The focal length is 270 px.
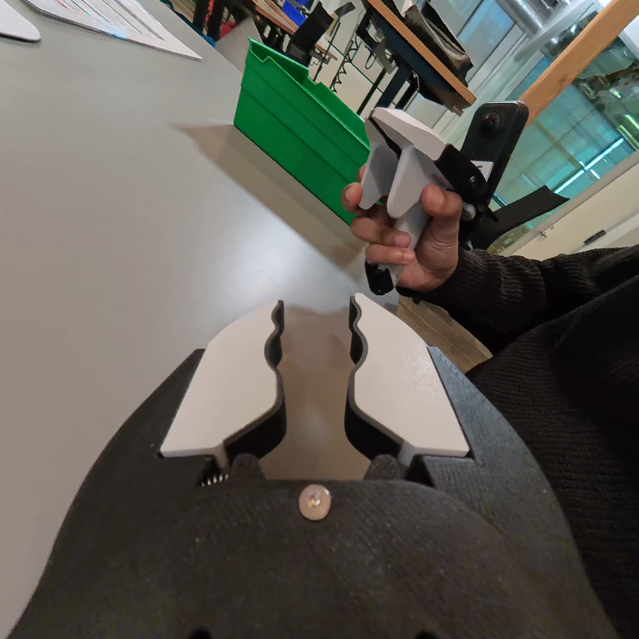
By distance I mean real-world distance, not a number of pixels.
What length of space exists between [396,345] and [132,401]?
13.4 cm

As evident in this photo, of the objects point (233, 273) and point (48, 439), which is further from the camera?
point (233, 273)

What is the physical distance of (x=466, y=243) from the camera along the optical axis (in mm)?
1950

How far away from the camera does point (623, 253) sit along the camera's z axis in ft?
1.02

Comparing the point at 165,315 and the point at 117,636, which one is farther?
the point at 165,315

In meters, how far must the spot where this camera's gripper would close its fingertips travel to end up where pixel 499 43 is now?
7.44

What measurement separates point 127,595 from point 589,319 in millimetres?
377

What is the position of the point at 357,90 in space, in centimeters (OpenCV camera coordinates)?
(66.2, -401.2, 470.1)

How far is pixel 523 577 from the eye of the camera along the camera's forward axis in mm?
41

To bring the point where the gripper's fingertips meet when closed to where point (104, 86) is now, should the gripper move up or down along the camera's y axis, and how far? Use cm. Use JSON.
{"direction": "up", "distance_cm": 23.9}

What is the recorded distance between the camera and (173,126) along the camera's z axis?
1.040 feet

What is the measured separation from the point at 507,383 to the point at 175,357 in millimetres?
316

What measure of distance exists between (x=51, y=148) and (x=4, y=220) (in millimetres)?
87

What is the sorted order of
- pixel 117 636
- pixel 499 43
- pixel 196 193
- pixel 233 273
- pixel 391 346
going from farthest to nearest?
pixel 499 43, pixel 196 193, pixel 233 273, pixel 391 346, pixel 117 636

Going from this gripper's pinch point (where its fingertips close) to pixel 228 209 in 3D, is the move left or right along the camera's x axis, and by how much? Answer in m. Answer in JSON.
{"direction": "left", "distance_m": 0.095}

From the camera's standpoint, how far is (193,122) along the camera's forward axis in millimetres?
351

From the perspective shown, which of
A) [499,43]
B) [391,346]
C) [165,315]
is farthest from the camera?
[499,43]

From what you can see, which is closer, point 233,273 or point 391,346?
point 391,346

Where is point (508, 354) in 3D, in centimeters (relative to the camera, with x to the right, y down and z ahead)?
(22.0, 4.1, 31.3)

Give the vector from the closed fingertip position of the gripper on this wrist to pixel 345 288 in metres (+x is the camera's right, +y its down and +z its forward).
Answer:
(0.032, -0.027, 0.175)

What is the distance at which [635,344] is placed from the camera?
22.5 centimetres

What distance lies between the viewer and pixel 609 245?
221.0 centimetres

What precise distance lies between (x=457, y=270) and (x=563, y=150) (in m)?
6.49

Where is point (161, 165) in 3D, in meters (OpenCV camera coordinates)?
(-0.155, -0.151, 0.262)

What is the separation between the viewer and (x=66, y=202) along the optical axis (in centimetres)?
18.2

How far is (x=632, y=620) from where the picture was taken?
0.14 meters

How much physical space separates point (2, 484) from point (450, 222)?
1.017ft
